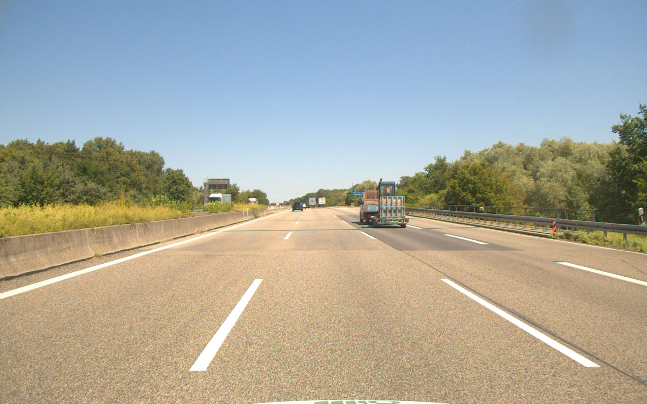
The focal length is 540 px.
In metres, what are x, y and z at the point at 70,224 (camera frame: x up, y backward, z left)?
(-0.64, -14.30, 6.79)

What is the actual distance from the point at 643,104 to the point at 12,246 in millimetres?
29233

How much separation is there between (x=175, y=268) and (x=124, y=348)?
713cm

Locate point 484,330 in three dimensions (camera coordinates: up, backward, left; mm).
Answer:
(-1532, -6628, -1891)

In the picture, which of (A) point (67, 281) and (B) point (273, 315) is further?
(A) point (67, 281)

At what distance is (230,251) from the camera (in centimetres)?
1716

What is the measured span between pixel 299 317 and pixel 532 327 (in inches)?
118

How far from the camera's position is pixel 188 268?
505 inches

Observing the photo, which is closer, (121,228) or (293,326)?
(293,326)

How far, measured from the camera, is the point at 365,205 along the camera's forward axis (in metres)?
41.7

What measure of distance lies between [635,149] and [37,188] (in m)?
69.2

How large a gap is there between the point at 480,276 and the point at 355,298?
3.98m

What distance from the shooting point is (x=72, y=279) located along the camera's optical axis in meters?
10.9

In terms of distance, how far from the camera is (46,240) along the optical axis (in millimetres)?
12521

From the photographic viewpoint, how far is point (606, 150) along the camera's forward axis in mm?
30033

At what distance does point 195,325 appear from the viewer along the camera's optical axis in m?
6.93

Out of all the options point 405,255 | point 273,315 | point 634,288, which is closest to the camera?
point 273,315

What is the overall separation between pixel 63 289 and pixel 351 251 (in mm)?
9186

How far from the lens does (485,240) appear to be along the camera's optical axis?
2204 centimetres

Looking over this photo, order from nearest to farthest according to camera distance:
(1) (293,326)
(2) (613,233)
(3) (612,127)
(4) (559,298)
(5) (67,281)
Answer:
(1) (293,326) → (4) (559,298) → (5) (67,281) → (2) (613,233) → (3) (612,127)

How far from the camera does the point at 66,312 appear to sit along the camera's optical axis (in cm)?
756

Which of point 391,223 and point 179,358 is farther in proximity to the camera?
point 391,223

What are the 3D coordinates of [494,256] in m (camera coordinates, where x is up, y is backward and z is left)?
(-1.58, -15.56, -4.74)
